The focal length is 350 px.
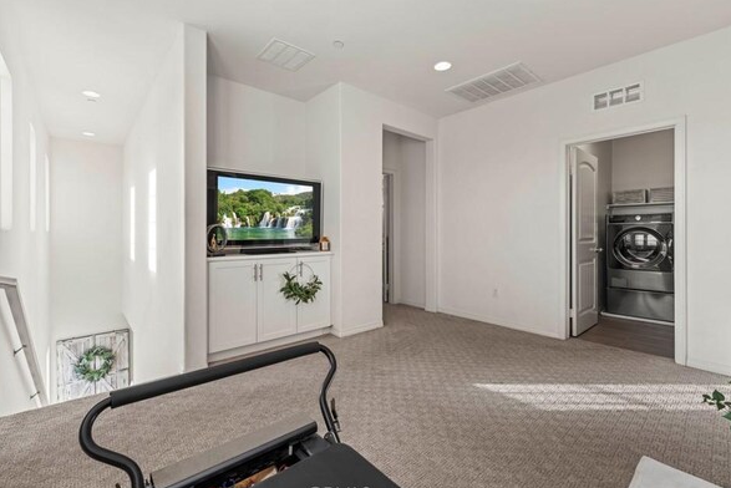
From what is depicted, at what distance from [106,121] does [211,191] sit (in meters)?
3.36

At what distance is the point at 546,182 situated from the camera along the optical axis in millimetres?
3926

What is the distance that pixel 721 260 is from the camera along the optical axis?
292cm

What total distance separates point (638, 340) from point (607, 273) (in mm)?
1530

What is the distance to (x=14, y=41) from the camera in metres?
2.73

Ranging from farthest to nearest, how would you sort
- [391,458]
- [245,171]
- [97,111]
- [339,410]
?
[97,111]
[245,171]
[339,410]
[391,458]

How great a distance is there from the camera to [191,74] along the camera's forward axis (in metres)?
2.72

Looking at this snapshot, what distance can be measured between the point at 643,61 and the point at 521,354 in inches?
116

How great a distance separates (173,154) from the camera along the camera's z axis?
2950 mm

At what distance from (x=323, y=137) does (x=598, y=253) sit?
151 inches

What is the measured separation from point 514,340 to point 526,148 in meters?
2.18

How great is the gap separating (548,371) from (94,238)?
24.1ft

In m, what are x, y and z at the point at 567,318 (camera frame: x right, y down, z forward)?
(2.19, 0.81, 3.85)

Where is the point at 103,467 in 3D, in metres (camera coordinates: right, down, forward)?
(-1.29, 1.10, 1.67)

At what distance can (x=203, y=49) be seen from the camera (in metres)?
2.78

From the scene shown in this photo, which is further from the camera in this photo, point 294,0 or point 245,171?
point 245,171

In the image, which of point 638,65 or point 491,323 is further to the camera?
point 491,323

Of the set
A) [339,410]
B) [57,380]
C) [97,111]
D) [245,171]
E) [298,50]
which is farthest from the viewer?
[57,380]

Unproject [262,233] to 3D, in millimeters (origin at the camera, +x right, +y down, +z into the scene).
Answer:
(-1067, -111, 3507)

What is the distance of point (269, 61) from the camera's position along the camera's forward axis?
327 centimetres

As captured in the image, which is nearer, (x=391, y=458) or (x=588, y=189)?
(x=391, y=458)

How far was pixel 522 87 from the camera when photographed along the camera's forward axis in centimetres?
392

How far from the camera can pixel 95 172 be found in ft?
20.2
